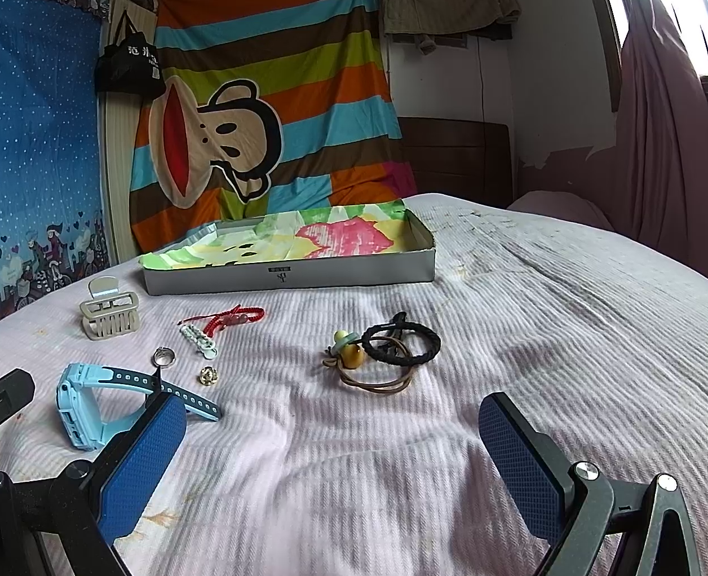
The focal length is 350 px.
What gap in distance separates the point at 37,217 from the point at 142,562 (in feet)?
3.679

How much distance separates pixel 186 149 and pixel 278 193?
19.32 inches

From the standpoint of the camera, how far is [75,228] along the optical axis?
0.903m

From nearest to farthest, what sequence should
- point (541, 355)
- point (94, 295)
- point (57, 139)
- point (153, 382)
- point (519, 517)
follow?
point (519, 517)
point (153, 382)
point (541, 355)
point (94, 295)
point (57, 139)

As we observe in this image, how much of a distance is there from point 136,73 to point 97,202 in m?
0.568

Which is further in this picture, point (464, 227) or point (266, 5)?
point (266, 5)

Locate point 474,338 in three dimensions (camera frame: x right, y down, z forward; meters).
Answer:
(0.091, 0.038, 0.248)

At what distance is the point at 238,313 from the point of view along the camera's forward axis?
0.314 metres

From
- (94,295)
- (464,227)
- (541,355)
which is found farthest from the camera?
(464,227)

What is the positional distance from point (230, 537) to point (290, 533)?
29 millimetres

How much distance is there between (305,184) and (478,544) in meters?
1.486

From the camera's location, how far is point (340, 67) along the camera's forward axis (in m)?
1.502

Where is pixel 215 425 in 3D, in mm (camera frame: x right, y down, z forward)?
(-87, 87, 195)

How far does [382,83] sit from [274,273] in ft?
5.288

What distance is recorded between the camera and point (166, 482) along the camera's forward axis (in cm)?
14.8

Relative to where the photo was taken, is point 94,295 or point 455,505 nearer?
point 455,505

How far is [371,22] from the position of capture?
149.9cm

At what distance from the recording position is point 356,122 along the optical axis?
152.8cm

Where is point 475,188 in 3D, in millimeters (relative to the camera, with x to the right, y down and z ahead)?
(652, -530, 1718)

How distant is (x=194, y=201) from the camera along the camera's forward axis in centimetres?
133.3

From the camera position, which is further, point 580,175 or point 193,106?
point 193,106

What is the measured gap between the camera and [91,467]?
5.7cm

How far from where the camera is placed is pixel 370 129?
1.545 m
